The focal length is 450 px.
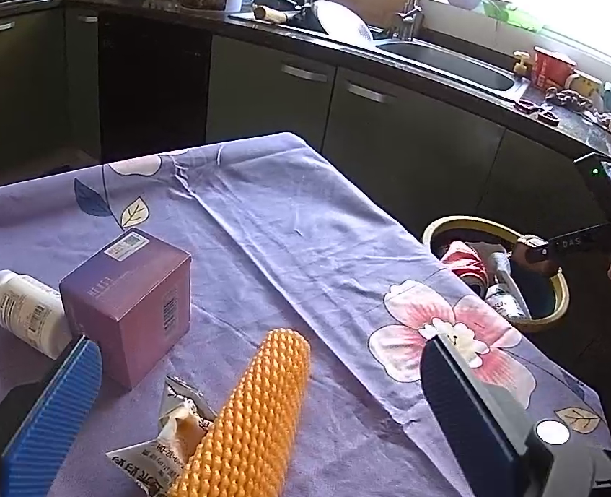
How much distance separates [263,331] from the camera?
1.188 ft

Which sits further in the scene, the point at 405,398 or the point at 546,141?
the point at 546,141

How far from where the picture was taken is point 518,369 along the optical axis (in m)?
0.371

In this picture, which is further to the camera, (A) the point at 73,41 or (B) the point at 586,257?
(A) the point at 73,41

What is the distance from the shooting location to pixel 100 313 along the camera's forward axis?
24.6 cm

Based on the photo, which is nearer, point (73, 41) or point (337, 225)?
point (337, 225)

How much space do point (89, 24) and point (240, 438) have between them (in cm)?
170.1

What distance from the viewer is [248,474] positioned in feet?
0.707

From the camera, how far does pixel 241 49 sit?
1097 mm

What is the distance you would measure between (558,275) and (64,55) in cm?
191.1

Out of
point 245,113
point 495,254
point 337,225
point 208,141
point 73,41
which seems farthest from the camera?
point 73,41

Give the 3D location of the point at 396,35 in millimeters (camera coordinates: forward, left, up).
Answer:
(1242, -293, 647)

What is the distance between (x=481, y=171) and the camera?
0.895m

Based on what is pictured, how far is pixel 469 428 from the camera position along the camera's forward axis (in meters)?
0.088

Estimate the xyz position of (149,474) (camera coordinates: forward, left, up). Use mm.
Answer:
(220, 86, -131)

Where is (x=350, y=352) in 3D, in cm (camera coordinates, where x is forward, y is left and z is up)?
(36.0, -3.8, -8.6)

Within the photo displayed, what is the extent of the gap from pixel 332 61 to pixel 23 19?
51.13 inches

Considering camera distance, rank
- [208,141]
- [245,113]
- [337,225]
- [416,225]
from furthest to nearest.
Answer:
[208,141], [245,113], [416,225], [337,225]

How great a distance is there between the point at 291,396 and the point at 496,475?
20.8 centimetres

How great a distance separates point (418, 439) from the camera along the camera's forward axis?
0.982ft

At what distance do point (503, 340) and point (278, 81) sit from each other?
2.949ft

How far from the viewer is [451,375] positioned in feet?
0.329

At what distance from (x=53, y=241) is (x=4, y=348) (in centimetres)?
14.3
